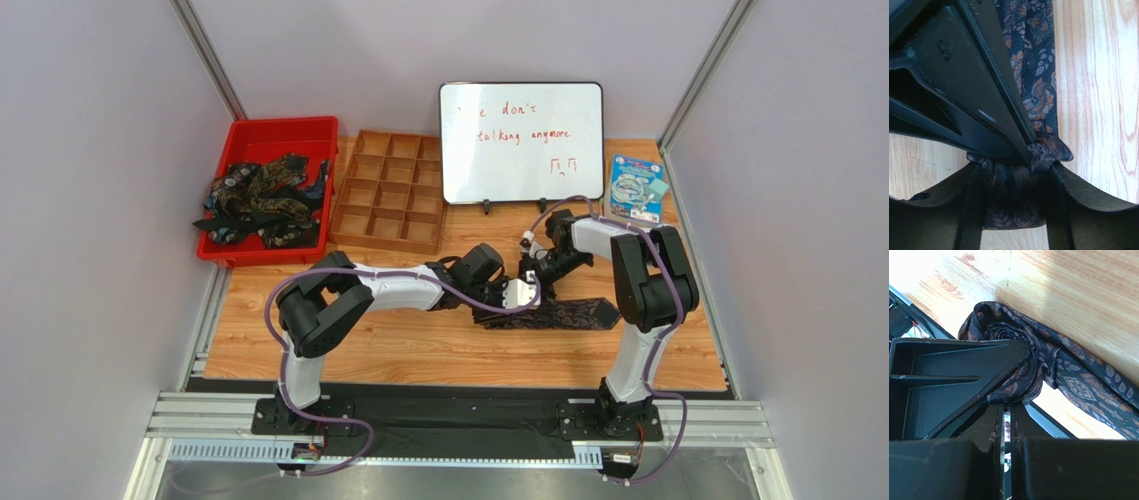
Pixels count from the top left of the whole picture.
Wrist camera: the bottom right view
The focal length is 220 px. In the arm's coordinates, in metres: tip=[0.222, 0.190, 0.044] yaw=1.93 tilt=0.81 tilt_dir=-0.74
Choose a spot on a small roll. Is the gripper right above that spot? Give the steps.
Small roll: pixel (999, 328)
Going straight down, the gripper lands at: (1046, 361)
Offset right in the image ≈ -0.033 m
Offset up in the image ≈ 0.022 m
Image right, in the arm's axes = (cos(yaw), sin(yaw)) = (cos(1.93), sin(1.93)) = (-0.352, 0.936)
Image up, in the arm's axes = (-sin(yaw), cos(yaw)) = (-0.936, -0.352)
Move = offset right · image right + offset up · image up = -0.033 · (-0.352, 0.936) + 0.022 · (-0.936, -0.352) = (-0.009, -0.039) m
New position = tip + move = (0.222, 0.190) + (-0.009, -0.039) = (0.213, 0.151) m
Length of the move = √((-0.009)² + (-0.039)²) = 0.040 m
Lined up (within 0.02 m)? 0.040 ≥ 0.02, so no
